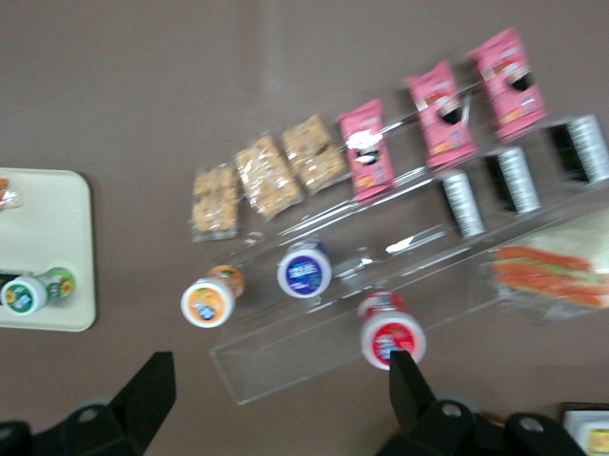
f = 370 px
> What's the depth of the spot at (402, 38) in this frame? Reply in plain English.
Looks like 52.2 centimeters.
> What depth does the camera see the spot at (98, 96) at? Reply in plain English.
Roughly 55.9 centimeters.
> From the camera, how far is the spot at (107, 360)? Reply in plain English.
The depth is 62.4 centimeters.
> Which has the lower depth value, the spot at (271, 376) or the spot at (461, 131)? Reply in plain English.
The spot at (461, 131), by the look of it.
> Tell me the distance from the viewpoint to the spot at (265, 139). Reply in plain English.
The spot at (265, 139) sits about 53.2 centimeters away.
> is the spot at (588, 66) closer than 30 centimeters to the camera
nope
